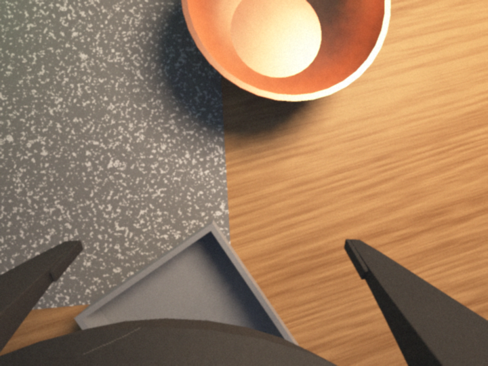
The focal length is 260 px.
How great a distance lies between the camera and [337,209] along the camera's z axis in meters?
0.172

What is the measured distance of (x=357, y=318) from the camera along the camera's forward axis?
0.561 feet

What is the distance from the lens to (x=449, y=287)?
0.583 ft

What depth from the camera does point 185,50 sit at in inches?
6.56

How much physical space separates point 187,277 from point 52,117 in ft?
0.415

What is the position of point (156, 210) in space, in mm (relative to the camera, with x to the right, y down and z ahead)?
(-54, 17, 161)

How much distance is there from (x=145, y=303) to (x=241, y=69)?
0.154 m

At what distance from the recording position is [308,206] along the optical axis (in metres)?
0.171

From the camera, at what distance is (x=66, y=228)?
0.156 meters

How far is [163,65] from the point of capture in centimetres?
16.5

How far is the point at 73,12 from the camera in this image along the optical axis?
0.529 ft

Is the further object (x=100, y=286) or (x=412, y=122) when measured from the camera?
(x=412, y=122)

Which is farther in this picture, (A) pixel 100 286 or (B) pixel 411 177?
(B) pixel 411 177

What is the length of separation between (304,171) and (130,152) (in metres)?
0.111

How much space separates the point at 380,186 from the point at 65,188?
0.199 metres

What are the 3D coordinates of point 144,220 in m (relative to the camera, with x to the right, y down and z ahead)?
(-0.061, 0.023, 0.160)
